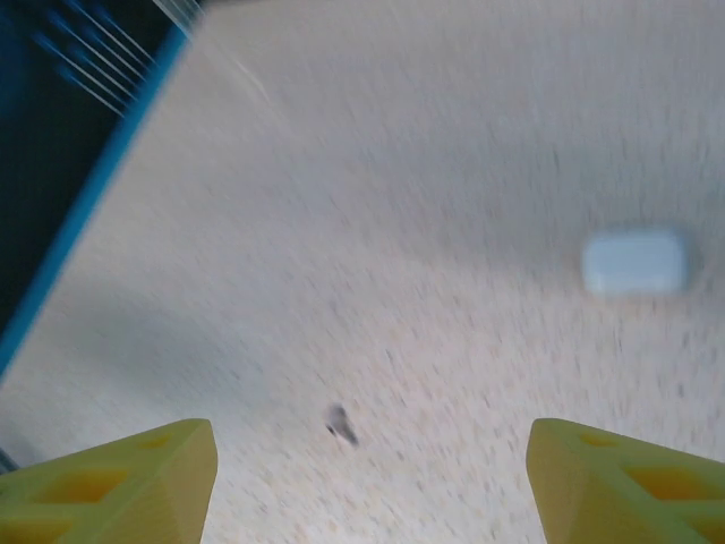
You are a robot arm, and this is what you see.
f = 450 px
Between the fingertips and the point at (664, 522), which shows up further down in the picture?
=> The point at (664, 522)
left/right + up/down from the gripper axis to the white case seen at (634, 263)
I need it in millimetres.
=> 168 millimetres right and 43 millimetres down
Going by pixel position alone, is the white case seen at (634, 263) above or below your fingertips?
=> Above
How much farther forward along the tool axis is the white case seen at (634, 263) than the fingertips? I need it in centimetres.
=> Approximately 18.4 centimetres
